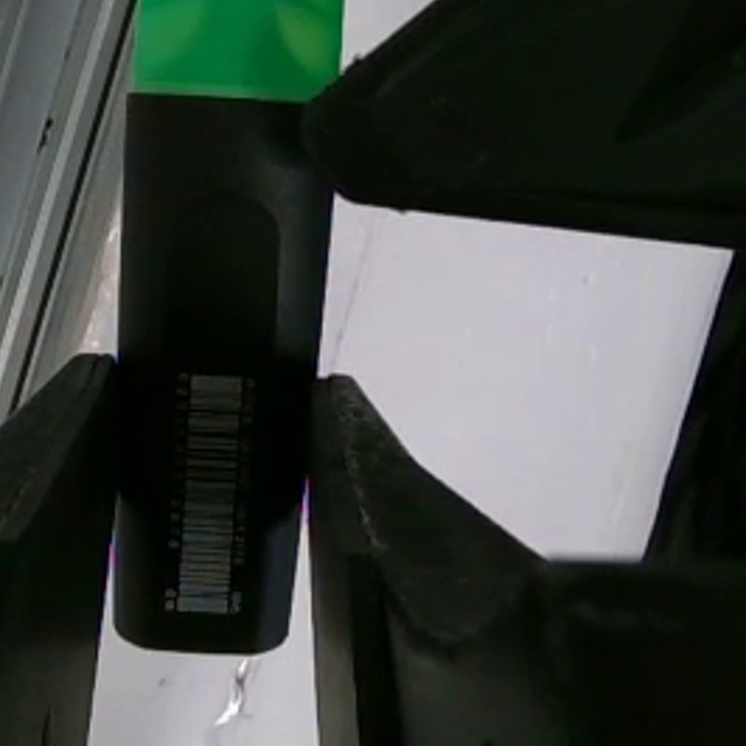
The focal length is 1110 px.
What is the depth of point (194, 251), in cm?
13.9
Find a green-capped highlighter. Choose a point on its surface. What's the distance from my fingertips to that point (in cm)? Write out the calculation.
Where the fingertips would meet: at (210, 388), depth: about 14.9 cm
Green-capped highlighter: at (225, 256), depth: about 13.9 cm
Forward = object depth - fingertip depth = 13.9 - 14.9 = -1.0 cm
Right of the fingertips: about 0.2 cm
Down from the fingertips: about -1.8 cm
Total distance = sqrt(forward^2 + right^2 + down^2) = sqrt((-1.0)^2 + 0.2^2 + (-1.8)^2) = 2.1 cm
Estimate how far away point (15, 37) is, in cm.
32.5
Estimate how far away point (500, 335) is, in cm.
58.2
